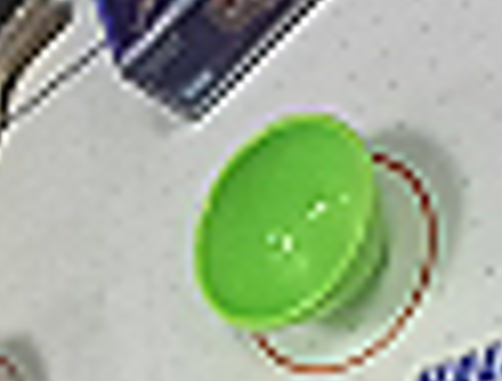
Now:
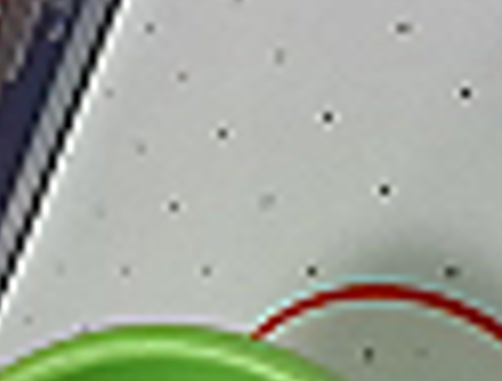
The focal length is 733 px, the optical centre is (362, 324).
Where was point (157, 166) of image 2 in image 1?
[315, 77]
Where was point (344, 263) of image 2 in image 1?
[376, 145]
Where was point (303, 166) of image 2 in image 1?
[376, 102]
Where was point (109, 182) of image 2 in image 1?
[289, 75]
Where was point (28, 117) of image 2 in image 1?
[263, 29]
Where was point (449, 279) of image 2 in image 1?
[410, 163]
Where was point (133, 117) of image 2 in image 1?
[312, 50]
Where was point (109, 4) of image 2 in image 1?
out of view
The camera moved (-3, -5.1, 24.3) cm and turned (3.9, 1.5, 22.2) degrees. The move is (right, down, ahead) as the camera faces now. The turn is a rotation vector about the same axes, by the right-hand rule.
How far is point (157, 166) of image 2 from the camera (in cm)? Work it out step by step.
In image 1: (315, 77)
Lens distortion: small
Without the rotation = (315, 77) rotated by (-3.9, -1.5, -22.2) degrees = (218, 168)
Parallax in x = 218 − 157 = 61 px
Pixels from centre = 218 − 362 = -144 px
Depth = (focal length × move right − pixels from centre × move ahead) / parallax = (733 × (-3) − (-144) × 24.3) / 61 = (-2199 − (-3499.2)) / 61 = 1300.2 / 61 = 21.3 cm
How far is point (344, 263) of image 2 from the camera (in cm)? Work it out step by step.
In image 1: (376, 145)
Lens distortion: small
Without the rotation = (376, 145) rotated by (-3.9, -1.5, -22.2) degrees = (299, 207)
Parallax in y = 207 − 263 = -56 px
Pixels from centre = 207 − 324 = -117 px
Depth = (focal length × move down − pixels from centre × move ahead) / parallax = (733 × (-5.1) − (-117) × 24.3) / (-56) = (-3738.3 − (-2843.1)) / (-56) = -895.2 / (-56) = 16.0 cm
